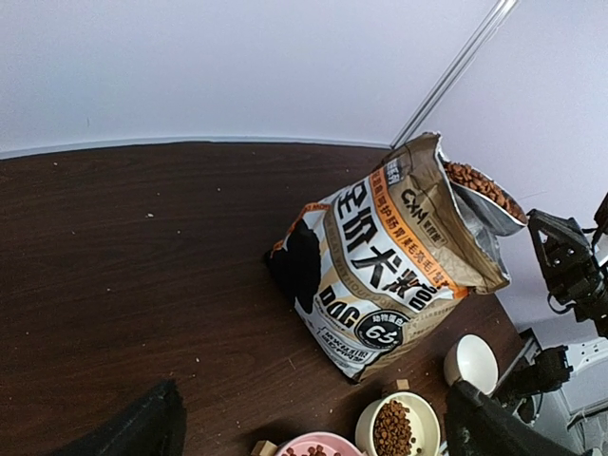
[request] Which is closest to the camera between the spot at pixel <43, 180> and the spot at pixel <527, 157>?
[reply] spot at pixel <43, 180>
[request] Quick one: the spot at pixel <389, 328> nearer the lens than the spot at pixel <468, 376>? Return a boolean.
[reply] True
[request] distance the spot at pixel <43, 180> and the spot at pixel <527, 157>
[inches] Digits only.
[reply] 41.6
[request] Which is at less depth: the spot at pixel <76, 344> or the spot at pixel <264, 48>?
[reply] spot at pixel <76, 344>
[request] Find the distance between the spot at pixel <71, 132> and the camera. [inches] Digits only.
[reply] 17.7
